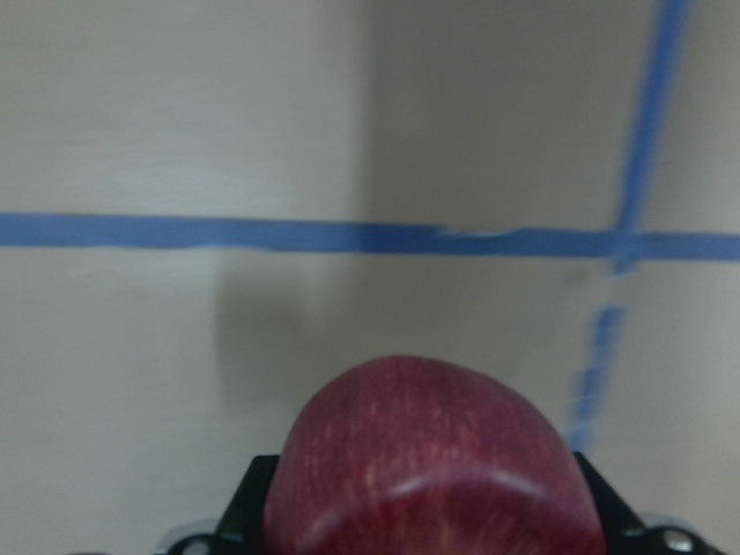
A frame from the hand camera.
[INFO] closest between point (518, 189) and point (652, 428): point (518, 189)
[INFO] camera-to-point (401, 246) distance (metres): 0.200
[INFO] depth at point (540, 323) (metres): 0.218
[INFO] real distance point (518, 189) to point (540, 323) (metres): 0.056
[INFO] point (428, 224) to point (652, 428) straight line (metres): 0.144
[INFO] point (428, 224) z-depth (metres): 0.200
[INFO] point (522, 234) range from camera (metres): 0.207
